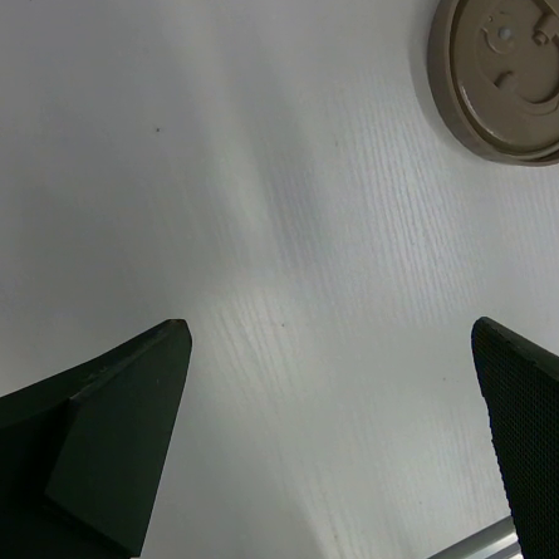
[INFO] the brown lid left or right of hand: right
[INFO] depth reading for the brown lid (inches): 10
